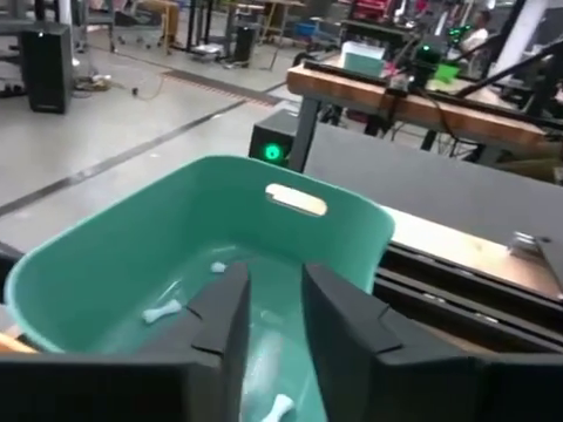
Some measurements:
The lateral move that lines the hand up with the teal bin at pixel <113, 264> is 3.2 in left.
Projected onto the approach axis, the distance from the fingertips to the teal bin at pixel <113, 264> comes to 3.5 in.
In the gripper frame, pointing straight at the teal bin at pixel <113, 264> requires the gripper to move down.
